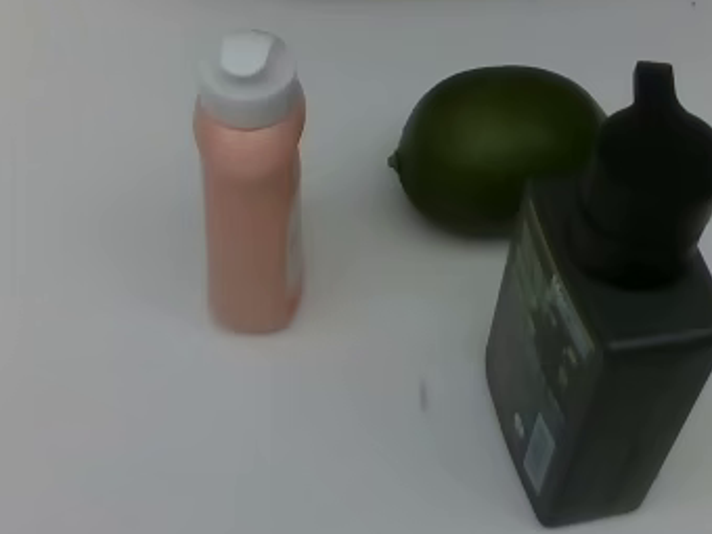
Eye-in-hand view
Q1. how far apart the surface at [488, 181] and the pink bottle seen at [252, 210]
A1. 3.7 inches

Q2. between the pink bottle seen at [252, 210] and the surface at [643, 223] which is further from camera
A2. the pink bottle seen at [252, 210]

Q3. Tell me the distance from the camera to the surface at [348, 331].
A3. 17.3 inches

